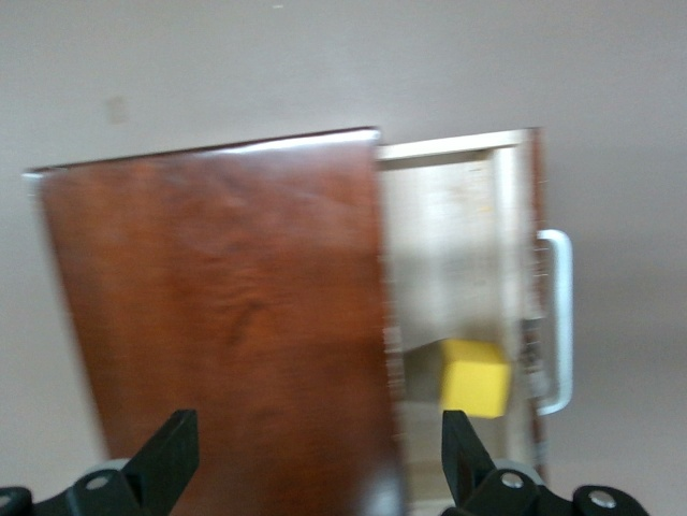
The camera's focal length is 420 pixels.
Q1. Judge whether the spot at (652, 261) lies more than 19 cm away from the camera.
A1. Yes.

Q2. Compare the depth of the spot at (269, 440) and the spot at (316, 208). Which is farther?
A2. The spot at (269, 440).

Q3. Where in the image can you see the block?
A3. (474, 376)

